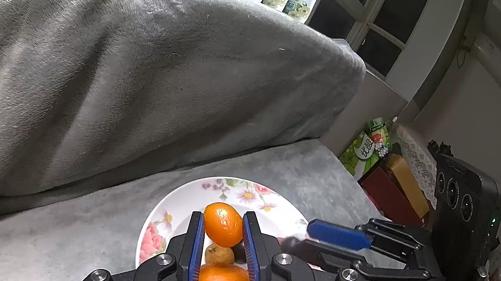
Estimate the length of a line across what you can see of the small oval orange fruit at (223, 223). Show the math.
True size ≈ 2.7 cm
Opposite edges: (222, 202), (225, 247)
Size in pixels = √((225 − 222)² + (247 − 202)²) = 45 px
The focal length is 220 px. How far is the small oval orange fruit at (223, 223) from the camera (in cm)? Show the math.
Distance = focal length × true size ÷ size in pixels = 220 × 2.7 ÷ 45 = 13.2 cm
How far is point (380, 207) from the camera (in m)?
0.65
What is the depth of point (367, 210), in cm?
31.9
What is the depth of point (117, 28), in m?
0.10
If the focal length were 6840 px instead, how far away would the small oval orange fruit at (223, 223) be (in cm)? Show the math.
Distance = focal length × true size ÷ size in pixels = 6840 × 2.7 ÷ 45 = 410.4 cm
